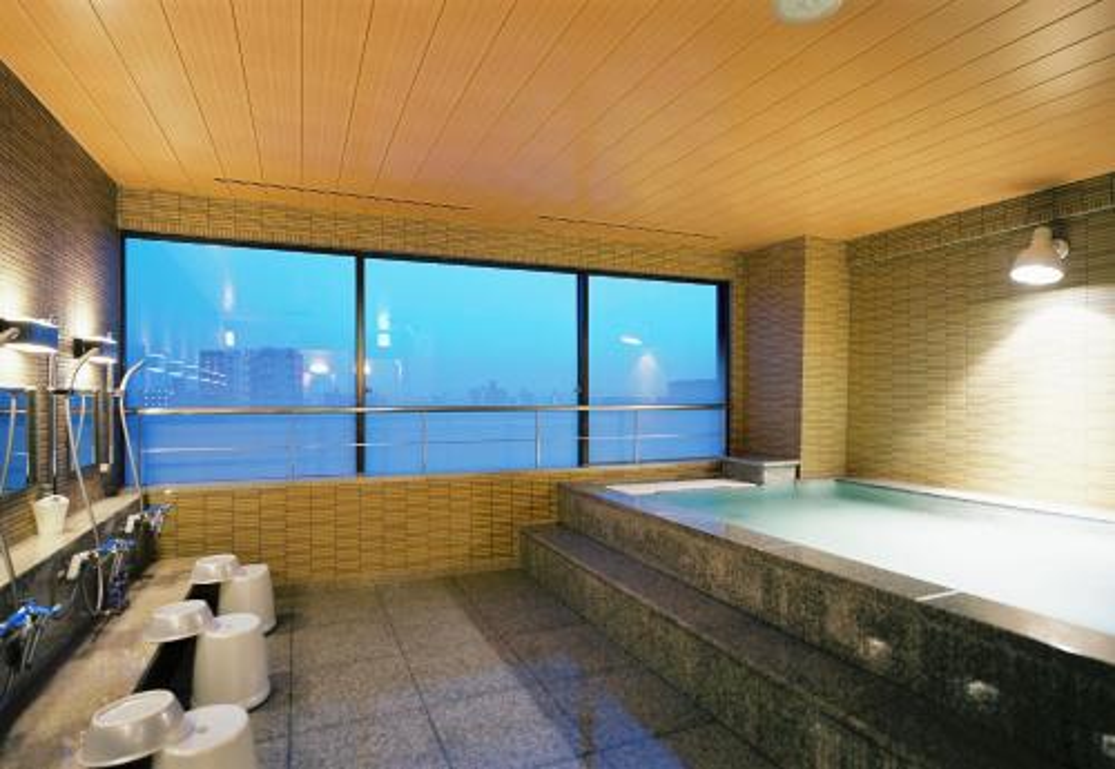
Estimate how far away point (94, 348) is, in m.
2.791
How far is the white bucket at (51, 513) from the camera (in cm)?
231.8
